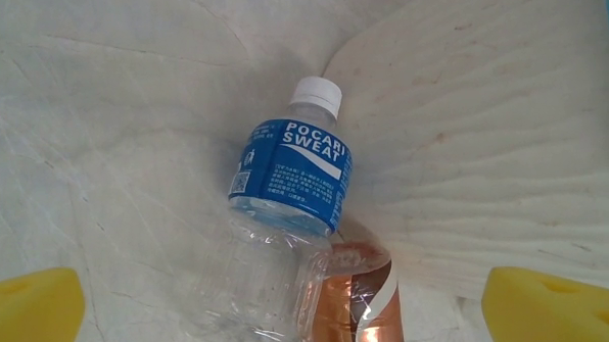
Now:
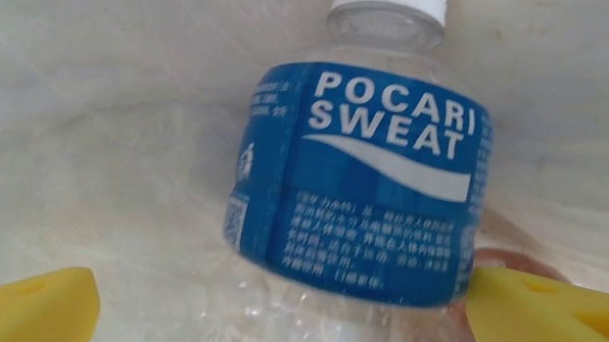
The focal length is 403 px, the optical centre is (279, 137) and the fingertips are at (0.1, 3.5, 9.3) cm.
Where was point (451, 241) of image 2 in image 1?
[332, 193]
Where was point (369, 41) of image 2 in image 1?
[306, 117]
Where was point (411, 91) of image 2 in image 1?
[322, 133]
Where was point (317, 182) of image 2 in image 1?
[284, 161]
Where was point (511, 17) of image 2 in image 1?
[362, 119]
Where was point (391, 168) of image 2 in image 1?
[313, 159]
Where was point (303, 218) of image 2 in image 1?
[277, 174]
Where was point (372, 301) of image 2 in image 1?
[301, 208]
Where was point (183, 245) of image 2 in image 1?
[196, 208]
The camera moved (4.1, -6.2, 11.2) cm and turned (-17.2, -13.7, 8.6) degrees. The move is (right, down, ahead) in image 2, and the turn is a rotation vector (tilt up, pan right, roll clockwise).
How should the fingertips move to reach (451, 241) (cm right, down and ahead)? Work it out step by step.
Same point in image 1: (332, 193)
Lens distortion: small
Corrected for the turn = (332, 193) rotated by (17.2, 13.7, -8.6) degrees = (435, 54)
Shift in y = 54 - 241 = -187 px
Pixels from centre = 54 - 137 = -83 px
Depth = (focal length × move down - pixels from centre × move ahead) / shift = (403 × (-6.2) - (-83) × 11.2) / (-187) = (-2498.6 - (-929.6)) / (-187) = -1569 / (-187) = 8.4 cm
Right of the camera = (x - centre x) × depth / focal length = (451 - 279) × 8.4 / 403 = 3.6 cm
Down from the camera = (y - centre y) × depth / focal length = (241 - 137) × 8.4 / 403 = 2.2 cm
From the fingertips = (right, down, depth) - fingertips = (3.6, 2.2, 8.4) - (0.1, 3.5, 9.3) = (3.5, -1.3, -0.9) cm
Would the fingertips close on that exact spot? maybe
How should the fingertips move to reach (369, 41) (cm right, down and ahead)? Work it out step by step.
Same point in image 1: (306, 117)
Lens distortion: small
Corrected for the turn = (306, 117) rotated by (17.2, 13.7, -8.6) degrees = (398, -26)
Shift in y = -26 - 41 = -67 px
Pixels from centre = -26 - 137 = -163 px
Depth = (focal length × move down - pixels from centre × move ahead) / shift = (403 × (-6.2) - (-163) × 11.2) / (-67) = (-2498.6 - (-1825.6)) / (-67) = -673 / (-67) = 10.0 cm
Right of the camera = (x - centre x) × depth / focal length = (369 - 279) × 10.0 / 403 = 2.2 cm
Down from the camera = (y - centre y) × depth / focal length = (41 - 137) × 10.0 / 403 = -2.4 cm
From the fingertips = (right, down, depth) - fingertips = (2.2, -2.4, 10.0) - (0.1, 3.5, 9.3) = (2.1, -5.9, 0.7) cm
Would the fingertips close on that exact spot? no
